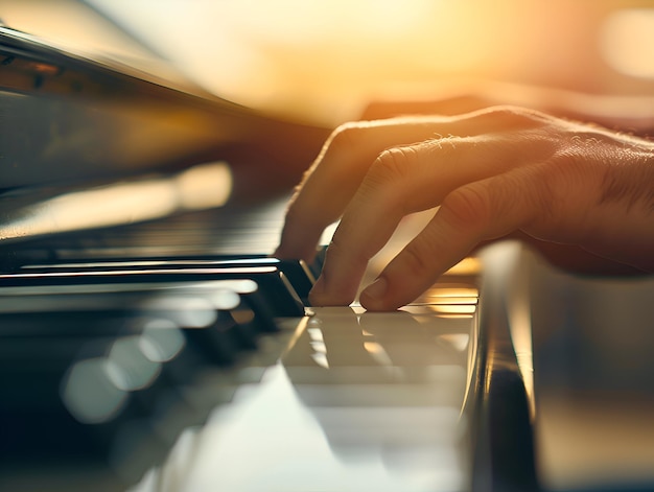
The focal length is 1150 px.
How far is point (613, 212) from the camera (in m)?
0.414
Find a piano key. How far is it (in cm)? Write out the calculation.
Location: (204, 261)
Edge pixels: (24, 265), (312, 272)
Size in the image = sqrt((312 - 24)^2 + (272 - 265)^2) = 288 px
Real size ≈ 9.3 cm
Distance = focal length * real size / size in the image = 1150 * 9.3 / 288 = 37.1 cm
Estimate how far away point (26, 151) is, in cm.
40.0
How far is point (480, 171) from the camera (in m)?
0.390
